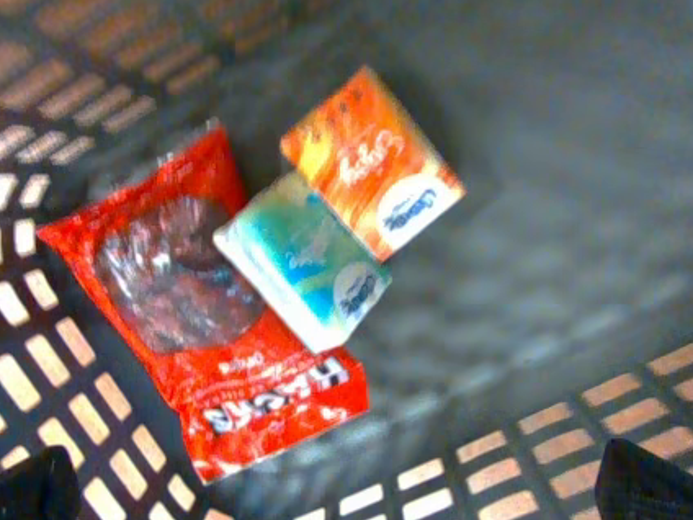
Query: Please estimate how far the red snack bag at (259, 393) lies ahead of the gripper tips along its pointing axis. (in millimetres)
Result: 146 millimetres from the fingertips.
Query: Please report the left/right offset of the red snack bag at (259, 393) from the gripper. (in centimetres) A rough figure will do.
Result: For the red snack bag at (259, 393): 4 centimetres to the left.
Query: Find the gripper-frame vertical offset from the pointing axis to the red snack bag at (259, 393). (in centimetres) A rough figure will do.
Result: For the arm to point straight at the red snack bag at (259, 393), its up/down shift in the tool frame is 9 centimetres down.
